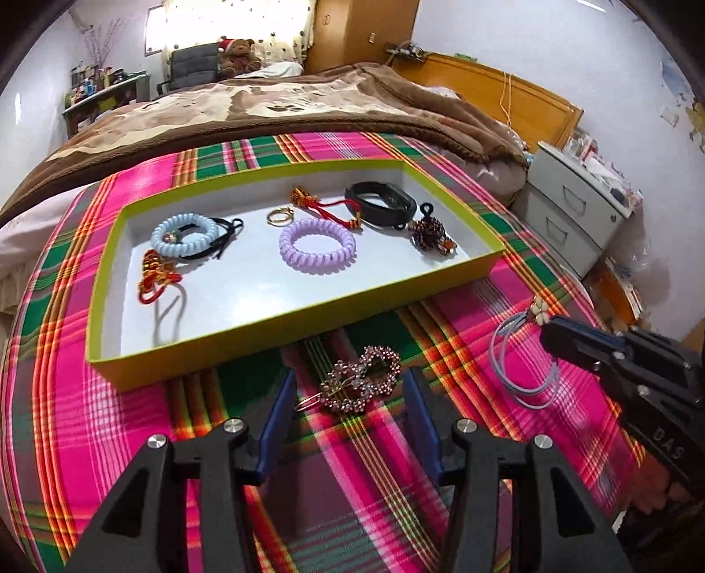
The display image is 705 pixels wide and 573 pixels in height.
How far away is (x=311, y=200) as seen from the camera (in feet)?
0.73

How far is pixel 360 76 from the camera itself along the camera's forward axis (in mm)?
1225

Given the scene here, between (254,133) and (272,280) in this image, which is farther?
(254,133)

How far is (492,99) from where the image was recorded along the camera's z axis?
0.97 m

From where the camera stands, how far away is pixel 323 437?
11.8 centimetres

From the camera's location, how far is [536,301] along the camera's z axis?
0.388ft

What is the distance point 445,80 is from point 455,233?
1.69 meters

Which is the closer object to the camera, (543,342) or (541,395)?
(543,342)

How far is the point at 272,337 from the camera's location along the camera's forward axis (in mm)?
131

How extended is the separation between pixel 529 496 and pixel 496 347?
0.13 m

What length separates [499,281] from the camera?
20.9cm

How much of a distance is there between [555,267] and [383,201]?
0.22m

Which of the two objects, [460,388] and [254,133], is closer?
[460,388]

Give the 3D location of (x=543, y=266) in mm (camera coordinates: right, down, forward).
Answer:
(216, -40, 241)

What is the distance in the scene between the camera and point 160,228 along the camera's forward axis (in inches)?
6.42

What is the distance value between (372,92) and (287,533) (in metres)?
1.61

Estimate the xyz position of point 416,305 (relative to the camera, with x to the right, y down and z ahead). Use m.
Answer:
(0.045, 0.001, 0.176)
